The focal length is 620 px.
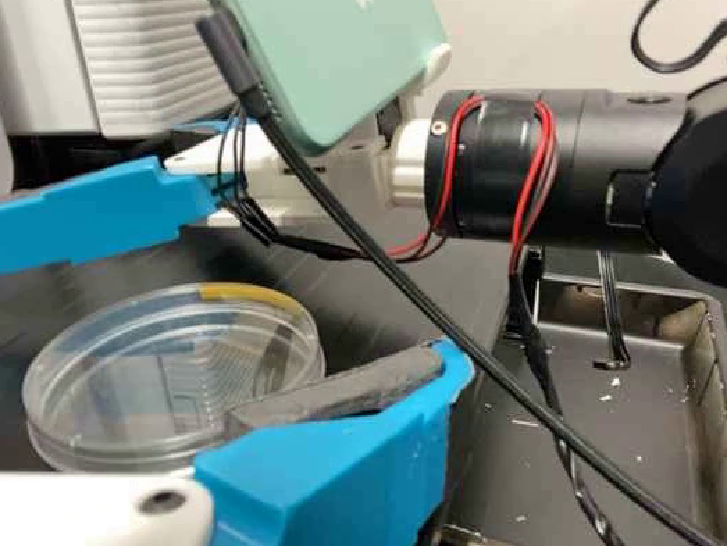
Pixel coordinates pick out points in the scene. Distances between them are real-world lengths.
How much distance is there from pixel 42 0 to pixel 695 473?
1.531ft

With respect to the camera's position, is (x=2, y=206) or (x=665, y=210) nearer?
(x=665, y=210)

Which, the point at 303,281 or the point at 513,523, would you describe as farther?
the point at 513,523

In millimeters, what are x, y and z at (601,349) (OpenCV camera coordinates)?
(190, 61, 501)

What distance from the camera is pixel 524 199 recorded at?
0.630 ft

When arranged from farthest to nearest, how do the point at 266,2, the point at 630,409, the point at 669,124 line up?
the point at 630,409
the point at 669,124
the point at 266,2

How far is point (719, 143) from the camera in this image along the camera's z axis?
170 millimetres

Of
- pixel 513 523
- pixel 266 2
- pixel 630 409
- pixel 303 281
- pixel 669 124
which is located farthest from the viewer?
pixel 630 409

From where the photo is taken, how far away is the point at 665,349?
499 mm

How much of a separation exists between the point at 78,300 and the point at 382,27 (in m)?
0.175

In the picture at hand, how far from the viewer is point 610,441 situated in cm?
40.8

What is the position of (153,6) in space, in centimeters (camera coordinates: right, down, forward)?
(-12.1, -15.4, 36.4)

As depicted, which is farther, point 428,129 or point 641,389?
point 641,389

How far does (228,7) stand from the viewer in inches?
5.66

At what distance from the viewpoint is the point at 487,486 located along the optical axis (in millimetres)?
377

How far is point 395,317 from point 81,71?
0.818 feet

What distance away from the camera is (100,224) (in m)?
0.246

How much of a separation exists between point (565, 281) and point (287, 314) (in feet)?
1.143

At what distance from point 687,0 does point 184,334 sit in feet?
1.619

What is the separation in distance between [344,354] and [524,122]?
0.342ft

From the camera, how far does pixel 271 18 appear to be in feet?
0.504

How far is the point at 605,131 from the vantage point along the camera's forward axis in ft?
0.623

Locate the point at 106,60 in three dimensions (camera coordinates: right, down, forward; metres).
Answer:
(-0.147, -0.122, 0.363)
